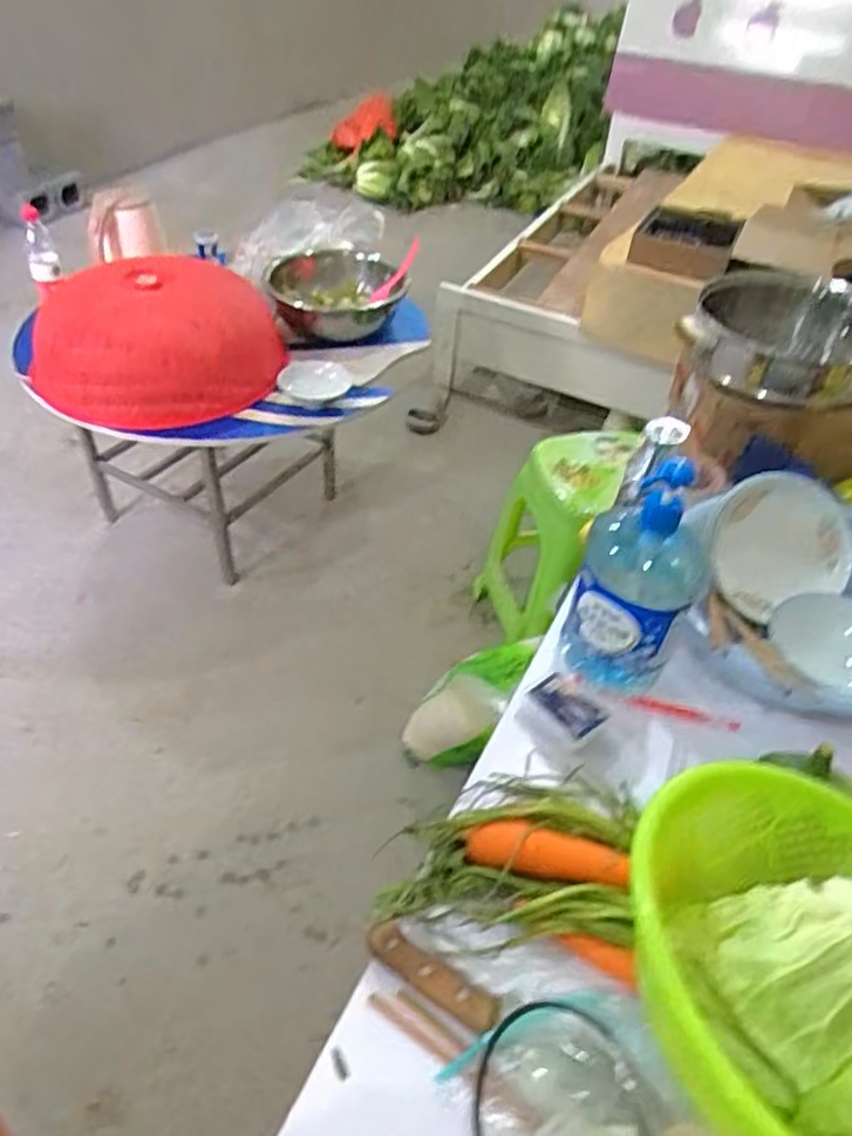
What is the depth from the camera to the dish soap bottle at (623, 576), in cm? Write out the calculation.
Opposite edges: (676, 456), (608, 691)
Physical size across the view ~ 25.0 cm
Size in the image = sqrt((676 - 608)**2 + (691 - 456)**2) = 245 px
Focal length ~ 740 px
Distance from the camera = focal length * physical size / size in the image = 740 * 25.0 / 245 = 75.5 cm
